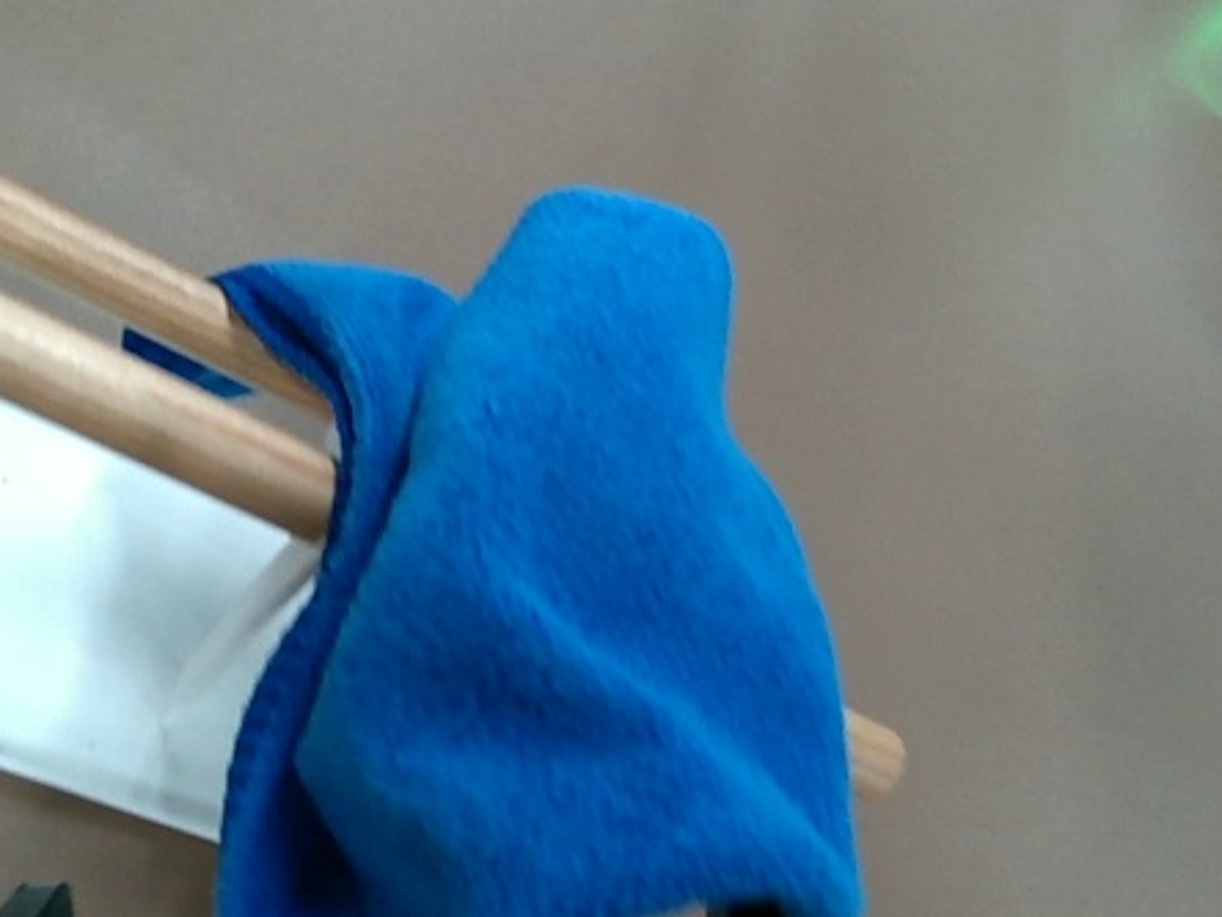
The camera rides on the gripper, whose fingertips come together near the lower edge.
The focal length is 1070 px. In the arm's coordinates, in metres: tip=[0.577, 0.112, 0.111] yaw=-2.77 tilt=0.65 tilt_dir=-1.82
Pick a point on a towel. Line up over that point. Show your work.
Towel: pixel (543, 725)
Spot straight below the gripper: (395, 900)
Gap right in the image ≈ 0.000 m
Gap up in the image ≈ 0.016 m
Image right, in the arm's axes = (cos(yaw), sin(yaw)) = (cos(-2.77), sin(-2.77)) = (-0.932, -0.363)
Image up, in the arm's axes = (-sin(yaw), cos(yaw)) = (0.363, -0.932)
Move = gap right × image right + gap up × image up = 0.000 × (-0.932, -0.363) + 0.016 × (0.363, -0.932) = (0.006, -0.015) m
New position = tip + move = (0.577, 0.112) + (0.006, -0.015) = (0.583, 0.097) m
Length of the move = √(0.006² + (-0.015)²) = 0.016 m
Lined up to begin with (within 0.02 m)? 0.016 < 0.02, so yes
